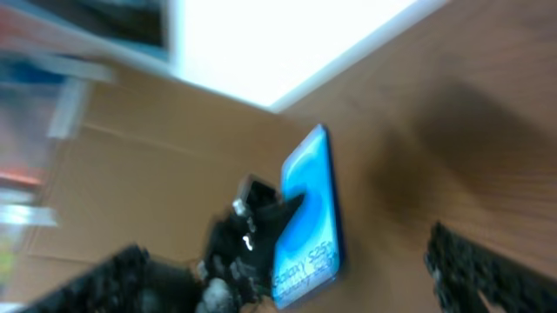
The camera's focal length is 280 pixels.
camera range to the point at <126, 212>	82 cm
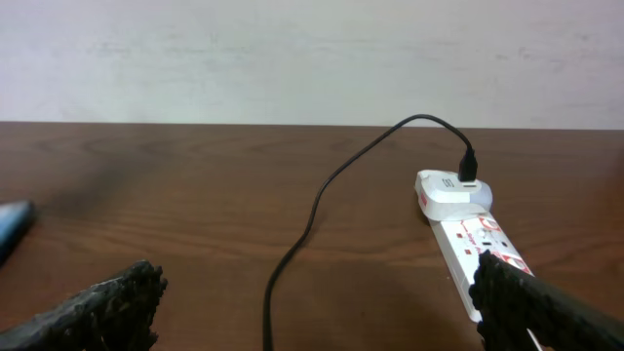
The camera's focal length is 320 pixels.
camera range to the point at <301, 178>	45 cm
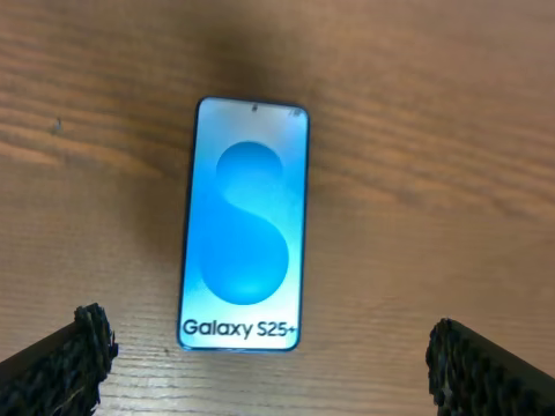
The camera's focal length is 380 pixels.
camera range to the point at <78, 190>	22 cm
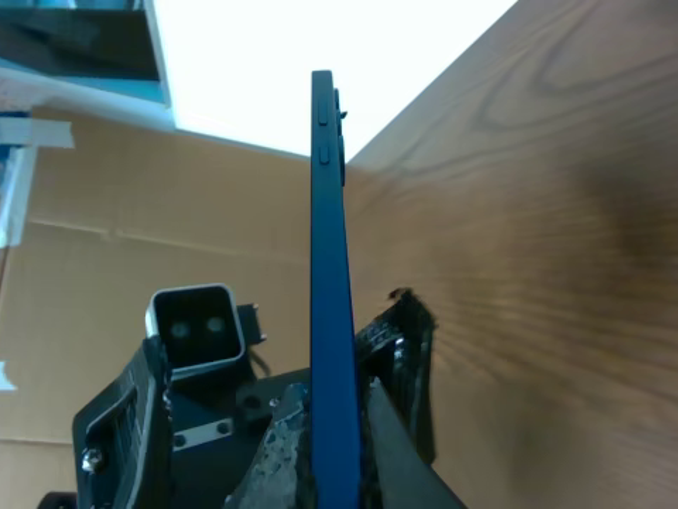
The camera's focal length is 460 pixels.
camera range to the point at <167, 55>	64 cm
